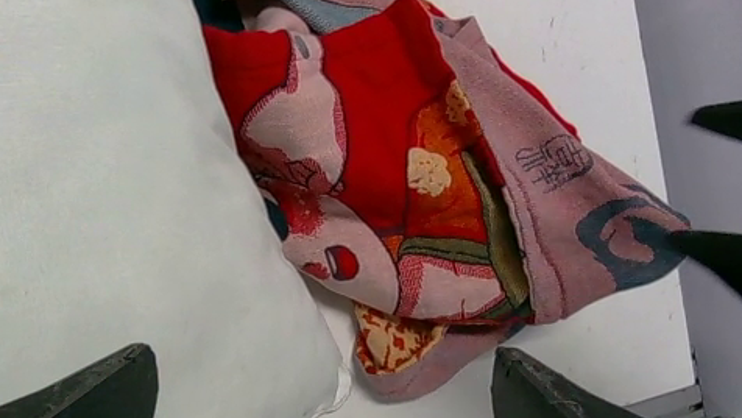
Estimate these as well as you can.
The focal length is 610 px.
### Rotate the picture 90 degrees anticlockwise: which edge, top or bottom, is the pillow at x=30, y=177 now closer to?
bottom

### Would lifting the pillow at x=30, y=177 straight up in the picture leave it on the left side of the image?
yes

